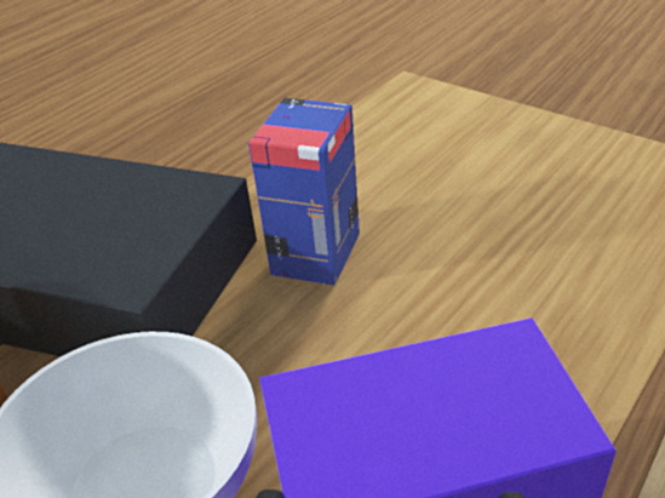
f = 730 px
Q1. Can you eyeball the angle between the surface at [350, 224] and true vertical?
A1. 0°.

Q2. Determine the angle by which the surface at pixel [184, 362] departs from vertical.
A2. 16°.

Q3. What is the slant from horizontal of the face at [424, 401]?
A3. 0°.

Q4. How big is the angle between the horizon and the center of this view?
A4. 38°.

